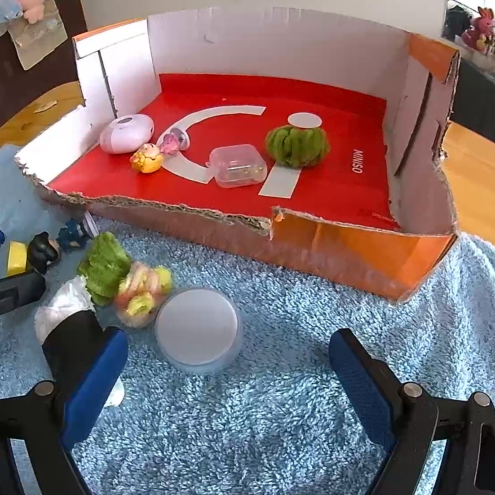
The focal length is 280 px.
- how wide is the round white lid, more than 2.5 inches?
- no
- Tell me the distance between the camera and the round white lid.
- around 4.6 inches
